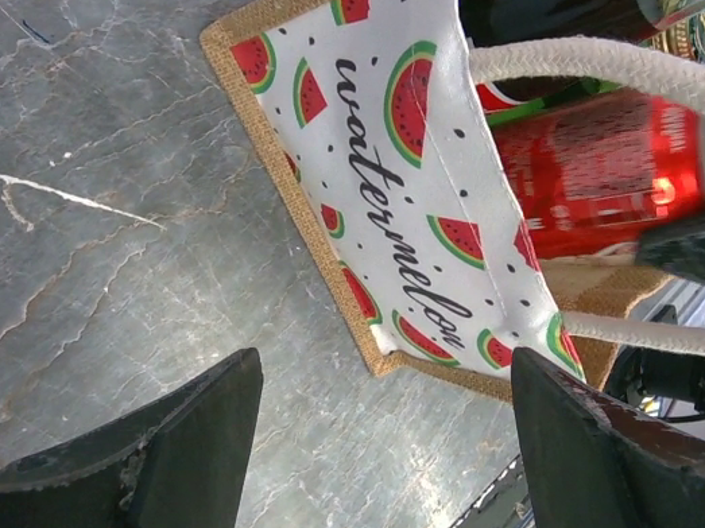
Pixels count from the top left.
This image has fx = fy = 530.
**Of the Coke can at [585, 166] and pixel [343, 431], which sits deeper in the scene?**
pixel [343, 431]

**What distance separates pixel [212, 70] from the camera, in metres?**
0.275 m

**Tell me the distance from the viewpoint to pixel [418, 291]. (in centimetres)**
26.4 cm

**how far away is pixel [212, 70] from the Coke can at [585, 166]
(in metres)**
0.189 m

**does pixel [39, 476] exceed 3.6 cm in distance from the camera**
yes

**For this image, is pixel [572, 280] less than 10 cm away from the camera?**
no

